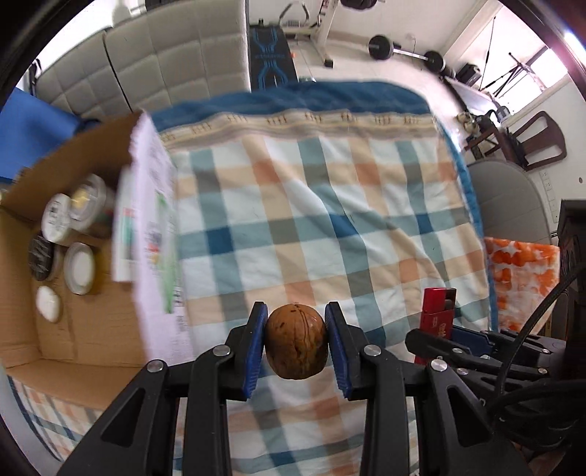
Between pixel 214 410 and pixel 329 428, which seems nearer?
pixel 214 410

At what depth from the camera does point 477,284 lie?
0.841ft

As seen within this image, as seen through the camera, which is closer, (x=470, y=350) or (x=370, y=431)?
(x=370, y=431)

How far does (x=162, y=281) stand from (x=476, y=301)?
40.9cm

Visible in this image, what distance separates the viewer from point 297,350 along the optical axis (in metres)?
0.095

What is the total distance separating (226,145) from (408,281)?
290 millimetres

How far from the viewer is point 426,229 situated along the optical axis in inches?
10.94

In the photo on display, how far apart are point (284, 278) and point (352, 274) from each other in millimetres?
79

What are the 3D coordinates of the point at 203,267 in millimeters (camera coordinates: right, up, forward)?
(-101, -20, 234)

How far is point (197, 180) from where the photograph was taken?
0.247m

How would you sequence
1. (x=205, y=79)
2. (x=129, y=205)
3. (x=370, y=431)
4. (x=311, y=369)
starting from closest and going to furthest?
(x=370, y=431)
(x=311, y=369)
(x=129, y=205)
(x=205, y=79)

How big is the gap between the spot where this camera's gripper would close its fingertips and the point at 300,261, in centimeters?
12.3

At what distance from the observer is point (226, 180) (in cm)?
25.2

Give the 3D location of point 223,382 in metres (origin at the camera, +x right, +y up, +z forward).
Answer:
(-0.025, -0.046, 0.065)

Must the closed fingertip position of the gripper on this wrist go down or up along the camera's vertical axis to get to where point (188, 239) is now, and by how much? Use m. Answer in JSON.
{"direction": "up", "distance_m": 0.046}

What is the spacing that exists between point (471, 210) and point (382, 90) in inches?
9.40

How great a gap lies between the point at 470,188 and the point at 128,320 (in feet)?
1.707

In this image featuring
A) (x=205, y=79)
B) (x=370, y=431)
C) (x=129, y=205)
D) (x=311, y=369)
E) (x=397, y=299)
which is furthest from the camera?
(x=205, y=79)

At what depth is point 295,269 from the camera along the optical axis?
24.9cm

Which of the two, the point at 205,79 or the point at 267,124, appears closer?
the point at 267,124

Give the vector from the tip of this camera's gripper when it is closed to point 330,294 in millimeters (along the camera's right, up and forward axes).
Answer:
(40, -17, 119)

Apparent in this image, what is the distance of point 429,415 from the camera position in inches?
1.91

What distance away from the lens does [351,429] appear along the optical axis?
0.717ft

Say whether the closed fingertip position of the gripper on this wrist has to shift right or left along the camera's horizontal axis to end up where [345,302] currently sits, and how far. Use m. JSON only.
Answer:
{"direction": "right", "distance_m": 0.059}

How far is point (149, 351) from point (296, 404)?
0.588ft

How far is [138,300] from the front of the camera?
12.9cm

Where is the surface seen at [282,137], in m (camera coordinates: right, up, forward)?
(-0.016, 0.143, 0.263)
